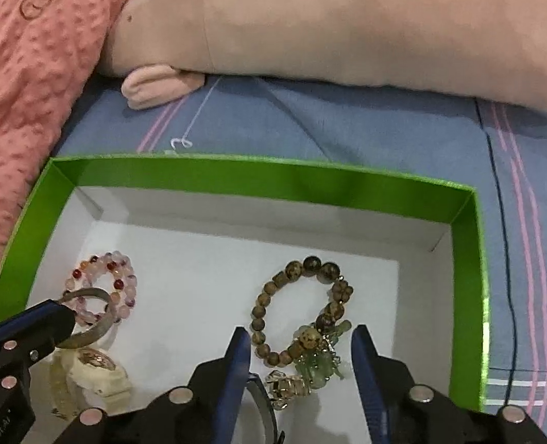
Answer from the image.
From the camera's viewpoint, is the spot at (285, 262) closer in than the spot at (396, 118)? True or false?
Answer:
true
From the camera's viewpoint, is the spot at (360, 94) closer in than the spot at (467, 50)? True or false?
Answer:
false
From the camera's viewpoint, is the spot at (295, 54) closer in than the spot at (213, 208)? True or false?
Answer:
false
